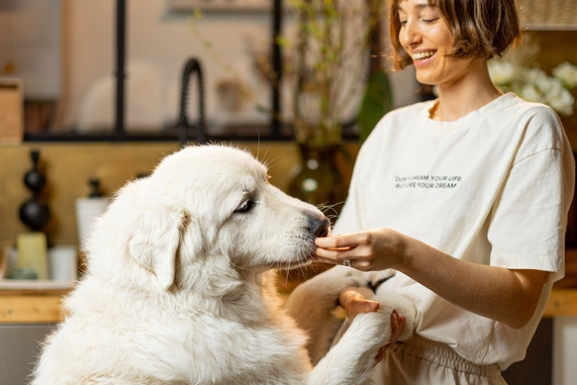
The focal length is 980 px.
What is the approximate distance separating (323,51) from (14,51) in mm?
1908

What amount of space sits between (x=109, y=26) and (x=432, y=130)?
14.7 ft

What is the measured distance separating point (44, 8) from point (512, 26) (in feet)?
12.8

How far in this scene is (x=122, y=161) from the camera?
3572 millimetres

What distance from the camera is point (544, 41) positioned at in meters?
3.53

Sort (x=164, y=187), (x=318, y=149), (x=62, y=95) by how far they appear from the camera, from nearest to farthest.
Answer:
(x=164, y=187), (x=318, y=149), (x=62, y=95)

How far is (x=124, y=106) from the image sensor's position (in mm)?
3643

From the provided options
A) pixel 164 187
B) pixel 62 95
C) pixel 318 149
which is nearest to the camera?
pixel 164 187

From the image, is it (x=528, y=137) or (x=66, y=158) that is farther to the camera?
(x=66, y=158)

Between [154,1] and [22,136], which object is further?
[154,1]

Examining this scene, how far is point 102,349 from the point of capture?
1.58m

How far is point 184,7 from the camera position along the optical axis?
6.13 meters

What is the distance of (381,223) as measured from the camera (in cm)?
187

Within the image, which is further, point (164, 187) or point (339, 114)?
point (339, 114)

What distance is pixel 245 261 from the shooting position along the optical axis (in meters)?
1.65

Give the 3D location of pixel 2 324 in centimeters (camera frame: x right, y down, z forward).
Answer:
(-82, 38, 278)

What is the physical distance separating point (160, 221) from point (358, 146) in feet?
7.04

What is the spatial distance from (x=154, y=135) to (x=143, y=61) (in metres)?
2.25

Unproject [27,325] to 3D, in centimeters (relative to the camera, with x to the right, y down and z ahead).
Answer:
(-75, 38, 279)

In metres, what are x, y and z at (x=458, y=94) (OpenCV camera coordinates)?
(0.31, -0.18, 1.82)

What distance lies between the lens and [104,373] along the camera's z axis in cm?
157

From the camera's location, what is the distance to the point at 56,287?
2.85 m

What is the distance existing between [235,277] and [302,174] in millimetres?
1707
